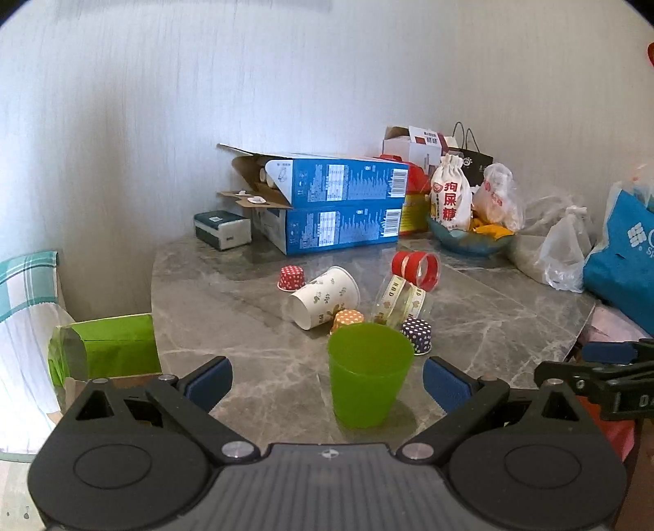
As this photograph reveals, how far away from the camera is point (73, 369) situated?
12.96 inches

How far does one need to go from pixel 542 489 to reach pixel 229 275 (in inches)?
21.88

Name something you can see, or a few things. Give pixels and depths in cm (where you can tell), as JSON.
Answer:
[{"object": "tissue pack", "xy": [222, 229], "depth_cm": 63.1}, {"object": "white floral paper cup", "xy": [324, 302], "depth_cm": 39.0}, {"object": "grey marble table", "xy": [229, 326], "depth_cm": 40.5}, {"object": "green plastic cup", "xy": [369, 373]}, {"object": "bowl", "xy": [470, 240], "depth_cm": 64.7}]

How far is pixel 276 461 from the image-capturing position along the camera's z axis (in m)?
0.055

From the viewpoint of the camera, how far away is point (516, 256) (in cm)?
64.8

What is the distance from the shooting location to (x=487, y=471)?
46 millimetres

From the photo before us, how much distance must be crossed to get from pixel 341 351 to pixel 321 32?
888mm

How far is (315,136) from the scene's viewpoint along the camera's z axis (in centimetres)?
80.4

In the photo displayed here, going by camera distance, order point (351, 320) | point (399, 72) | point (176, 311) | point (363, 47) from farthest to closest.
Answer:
point (399, 72)
point (363, 47)
point (176, 311)
point (351, 320)

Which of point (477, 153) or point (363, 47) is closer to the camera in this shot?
point (363, 47)

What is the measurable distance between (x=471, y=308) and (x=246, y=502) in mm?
505

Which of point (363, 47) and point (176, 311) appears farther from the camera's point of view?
point (363, 47)

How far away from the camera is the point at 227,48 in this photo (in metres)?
0.560

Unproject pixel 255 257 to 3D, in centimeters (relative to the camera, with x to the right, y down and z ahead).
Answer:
(-15.0, -6.6, 62.2)

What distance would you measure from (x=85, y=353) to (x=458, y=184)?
80.7cm

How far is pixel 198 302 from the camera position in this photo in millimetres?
456

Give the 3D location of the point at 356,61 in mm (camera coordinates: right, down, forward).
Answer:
(88, -702, 747)

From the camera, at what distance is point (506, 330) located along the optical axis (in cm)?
42.0
